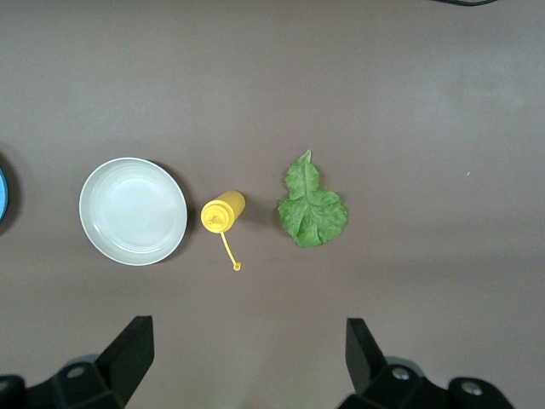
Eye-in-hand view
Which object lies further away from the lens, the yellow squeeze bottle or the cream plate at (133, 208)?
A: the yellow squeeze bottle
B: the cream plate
B
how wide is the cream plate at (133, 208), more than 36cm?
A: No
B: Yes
A
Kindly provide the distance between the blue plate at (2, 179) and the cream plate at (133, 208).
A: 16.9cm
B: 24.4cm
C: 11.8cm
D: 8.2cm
B
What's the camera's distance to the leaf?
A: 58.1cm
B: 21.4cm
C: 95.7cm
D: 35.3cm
A
